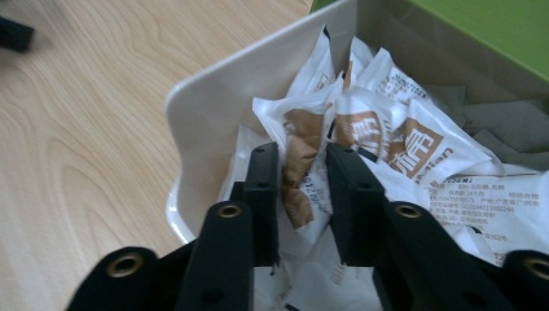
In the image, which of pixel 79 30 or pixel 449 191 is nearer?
pixel 449 191

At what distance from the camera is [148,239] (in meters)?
0.18

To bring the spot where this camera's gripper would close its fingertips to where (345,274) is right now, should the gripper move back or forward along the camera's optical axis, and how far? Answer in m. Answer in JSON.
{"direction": "back", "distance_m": 0.019}

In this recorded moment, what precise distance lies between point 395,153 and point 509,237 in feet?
0.15

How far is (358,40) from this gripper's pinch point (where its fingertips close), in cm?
7.6

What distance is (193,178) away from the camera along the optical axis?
136mm

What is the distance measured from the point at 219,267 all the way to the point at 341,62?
120 mm

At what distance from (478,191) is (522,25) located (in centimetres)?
6.3

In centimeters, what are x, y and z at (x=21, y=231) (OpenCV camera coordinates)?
(-16.0, 4.8, 17.7)

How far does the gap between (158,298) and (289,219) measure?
0.159ft

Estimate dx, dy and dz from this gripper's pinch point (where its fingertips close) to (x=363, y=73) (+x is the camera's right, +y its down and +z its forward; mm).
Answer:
(33, -45, 21)

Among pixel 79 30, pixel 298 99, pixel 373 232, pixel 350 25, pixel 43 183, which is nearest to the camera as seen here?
pixel 373 232

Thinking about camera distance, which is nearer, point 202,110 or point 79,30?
point 202,110

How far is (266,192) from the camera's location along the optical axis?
2.91 inches

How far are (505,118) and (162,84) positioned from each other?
242 mm

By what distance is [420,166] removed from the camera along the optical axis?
0.10 metres

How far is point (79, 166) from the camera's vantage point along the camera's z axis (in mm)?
202

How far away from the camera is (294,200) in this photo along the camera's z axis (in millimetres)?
95

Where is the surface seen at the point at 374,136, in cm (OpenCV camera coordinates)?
(3.8, -0.7, 10.5)

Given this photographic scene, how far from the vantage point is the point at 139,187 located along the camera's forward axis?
198mm

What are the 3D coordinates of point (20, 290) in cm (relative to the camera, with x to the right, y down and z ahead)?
(-14.6, 7.8, 16.2)

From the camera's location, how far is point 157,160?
0.21 m

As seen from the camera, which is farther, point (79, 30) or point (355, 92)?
point (79, 30)

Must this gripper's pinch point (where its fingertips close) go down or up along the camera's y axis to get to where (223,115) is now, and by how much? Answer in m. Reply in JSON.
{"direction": "up", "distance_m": 0.023}

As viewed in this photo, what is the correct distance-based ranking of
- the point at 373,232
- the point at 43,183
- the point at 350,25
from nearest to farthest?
the point at 373,232 → the point at 350,25 → the point at 43,183

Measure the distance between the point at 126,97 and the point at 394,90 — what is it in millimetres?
211

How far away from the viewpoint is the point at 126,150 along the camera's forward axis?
21.2cm
